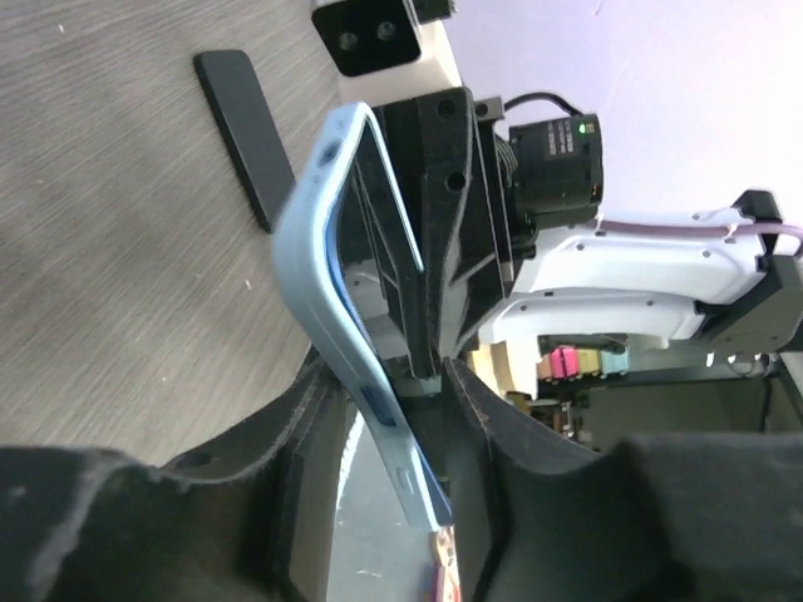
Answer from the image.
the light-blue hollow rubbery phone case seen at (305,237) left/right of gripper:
left
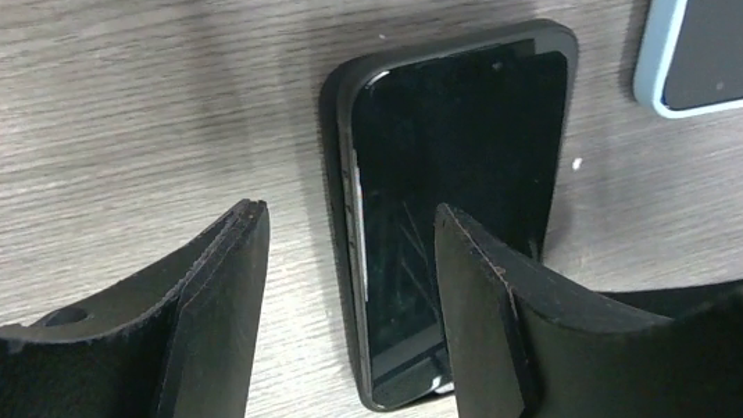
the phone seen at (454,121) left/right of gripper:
right
